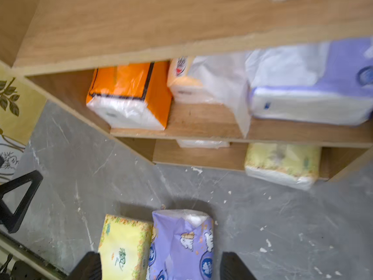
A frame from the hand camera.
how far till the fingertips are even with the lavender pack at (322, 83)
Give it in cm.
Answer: approximately 12.2 cm
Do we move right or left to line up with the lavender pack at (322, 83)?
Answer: right
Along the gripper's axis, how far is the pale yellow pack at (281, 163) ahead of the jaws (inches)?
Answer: approximately 8.1 in
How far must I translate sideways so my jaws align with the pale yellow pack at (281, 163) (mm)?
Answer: right by 176 mm
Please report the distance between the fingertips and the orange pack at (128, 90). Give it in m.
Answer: approximately 0.180 m
